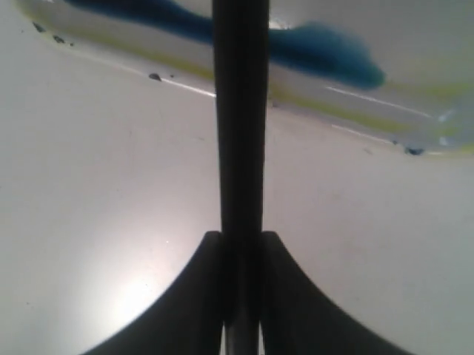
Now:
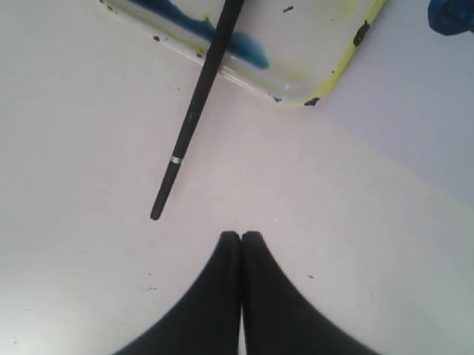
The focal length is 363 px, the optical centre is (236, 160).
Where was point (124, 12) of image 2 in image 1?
[86, 40]
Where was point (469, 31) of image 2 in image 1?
out of view
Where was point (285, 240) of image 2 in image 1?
[433, 311]
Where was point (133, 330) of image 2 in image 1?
out of view
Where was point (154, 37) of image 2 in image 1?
[151, 75]
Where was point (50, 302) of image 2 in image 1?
out of view
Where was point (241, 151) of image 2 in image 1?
[344, 213]
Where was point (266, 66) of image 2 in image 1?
[379, 82]
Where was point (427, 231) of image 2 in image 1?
out of view
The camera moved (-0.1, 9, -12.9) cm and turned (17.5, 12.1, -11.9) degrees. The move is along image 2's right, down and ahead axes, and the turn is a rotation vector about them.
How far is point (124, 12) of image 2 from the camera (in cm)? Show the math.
In image 1: (86, 40)
Lens distortion: small
Without the rotation = (86, 40) rotated by (-17.5, -12.1, 11.9) degrees = (20, 111)
Shift in x = 20 − 124 = -104 px
Pixels from centre = 20 − 236 = -216 px
Depth = (focal length × move right − pixels from centre × move ahead) / shift = (363 × (-0.1) − (-216) × (-12.9)) / (-104) = (-36.3 − 2786.4) / (-104) = -2822.7 / (-104) = 27.1 cm
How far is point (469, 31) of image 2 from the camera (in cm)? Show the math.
In image 1: out of view, so can't triangulate
Estimated depth ≈ 24.1 cm
